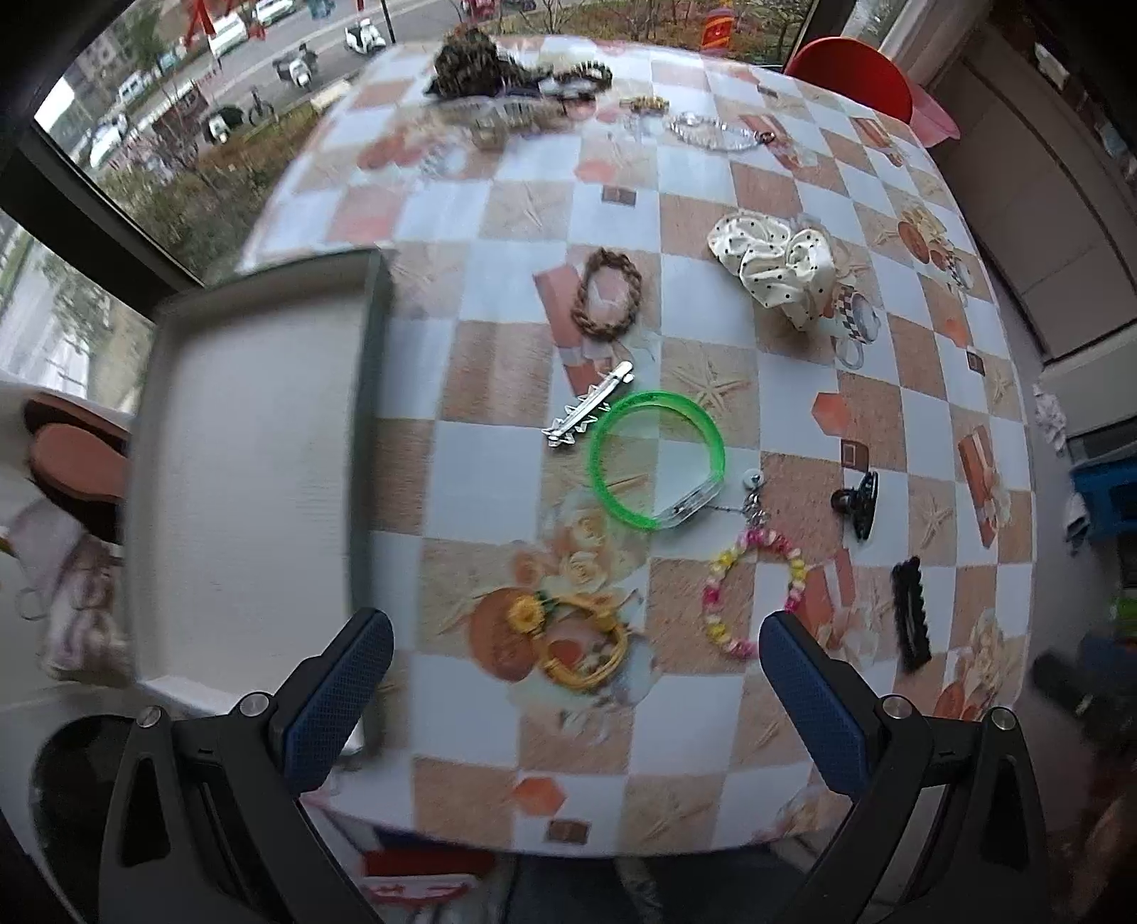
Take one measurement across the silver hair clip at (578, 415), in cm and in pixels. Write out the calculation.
True size ≈ 6.8 cm
Edges: (548, 445), (632, 363)
Apparent size = √((632 − 548)² + (445 − 363)²) = 117 px
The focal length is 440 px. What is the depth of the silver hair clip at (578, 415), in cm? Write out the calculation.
Distance = focal length × true size / apparent size = 440 × 6.8 / 117 = 25.6 cm
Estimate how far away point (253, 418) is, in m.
0.233
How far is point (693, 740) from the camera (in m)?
0.221
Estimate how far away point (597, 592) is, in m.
0.233
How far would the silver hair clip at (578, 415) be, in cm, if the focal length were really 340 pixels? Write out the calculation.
Distance = focal length × true size / apparent size = 340 × 6.8 / 117 = 19.8 cm
